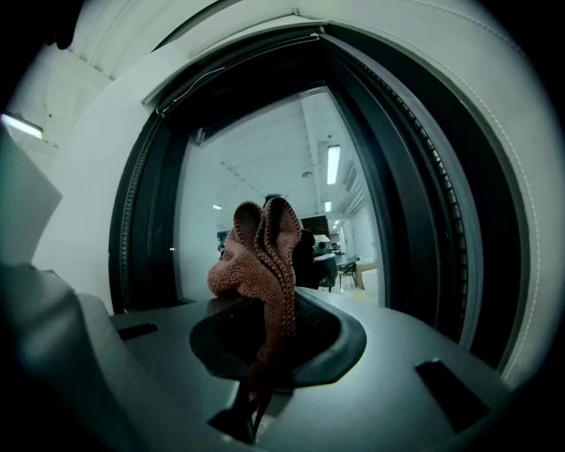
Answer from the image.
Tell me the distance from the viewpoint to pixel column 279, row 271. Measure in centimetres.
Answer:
Around 8.5 centimetres.
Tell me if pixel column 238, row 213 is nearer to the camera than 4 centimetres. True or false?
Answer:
False.
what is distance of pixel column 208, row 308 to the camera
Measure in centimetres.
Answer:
Around 5.9 centimetres.
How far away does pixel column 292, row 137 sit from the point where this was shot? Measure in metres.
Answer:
Around 1.810 metres.
